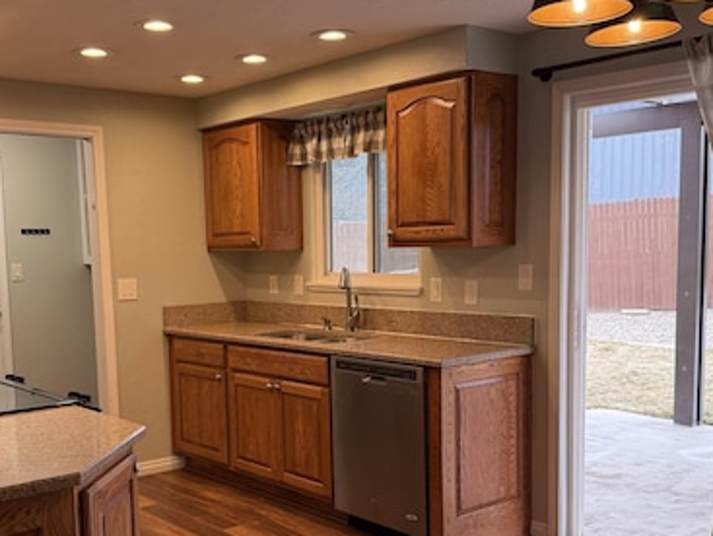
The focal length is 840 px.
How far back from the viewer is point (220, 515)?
419 centimetres

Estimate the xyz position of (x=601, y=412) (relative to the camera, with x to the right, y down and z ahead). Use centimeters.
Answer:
(189, 114, 673)

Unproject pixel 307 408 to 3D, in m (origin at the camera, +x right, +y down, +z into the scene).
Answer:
(-0.24, 0.69, 4.11)

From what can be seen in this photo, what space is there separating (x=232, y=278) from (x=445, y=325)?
1.73 m

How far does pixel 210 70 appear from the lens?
14.4ft

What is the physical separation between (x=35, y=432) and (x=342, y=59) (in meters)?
2.65

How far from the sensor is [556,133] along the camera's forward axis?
3.76m

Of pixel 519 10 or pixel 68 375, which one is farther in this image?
pixel 68 375

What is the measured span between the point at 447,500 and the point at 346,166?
6.91 ft

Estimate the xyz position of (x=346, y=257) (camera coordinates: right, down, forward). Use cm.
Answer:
(-6, -6, 489)

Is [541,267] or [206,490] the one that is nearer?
[541,267]

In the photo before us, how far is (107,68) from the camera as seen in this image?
4.23 m

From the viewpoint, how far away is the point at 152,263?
16.4 ft

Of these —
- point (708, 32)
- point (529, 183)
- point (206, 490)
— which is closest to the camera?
point (708, 32)

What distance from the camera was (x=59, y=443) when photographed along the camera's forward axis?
204 centimetres

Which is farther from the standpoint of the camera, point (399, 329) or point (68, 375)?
point (68, 375)

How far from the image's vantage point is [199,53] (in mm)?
3984

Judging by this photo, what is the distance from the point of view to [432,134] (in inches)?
151

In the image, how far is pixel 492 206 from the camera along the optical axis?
3.82m

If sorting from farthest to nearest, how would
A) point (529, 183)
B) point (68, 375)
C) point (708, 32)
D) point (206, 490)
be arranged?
point (68, 375) > point (206, 490) > point (529, 183) > point (708, 32)

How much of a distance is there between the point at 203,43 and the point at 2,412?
203cm

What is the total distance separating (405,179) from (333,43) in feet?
2.27

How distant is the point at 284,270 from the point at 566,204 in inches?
78.2
